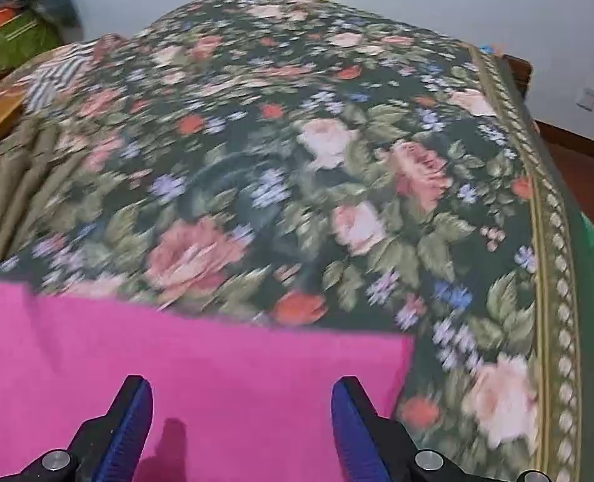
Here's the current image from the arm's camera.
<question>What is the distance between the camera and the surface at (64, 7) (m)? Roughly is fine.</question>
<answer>1.18 meters</answer>
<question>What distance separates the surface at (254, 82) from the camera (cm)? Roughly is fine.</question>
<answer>35 centimeters</answer>
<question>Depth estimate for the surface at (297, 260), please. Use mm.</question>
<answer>231 millimeters</answer>
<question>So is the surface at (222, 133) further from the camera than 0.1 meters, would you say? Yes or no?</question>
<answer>yes</answer>
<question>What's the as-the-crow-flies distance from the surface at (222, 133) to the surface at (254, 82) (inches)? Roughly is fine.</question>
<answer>4 inches</answer>
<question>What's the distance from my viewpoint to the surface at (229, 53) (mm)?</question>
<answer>452 millimeters</answer>
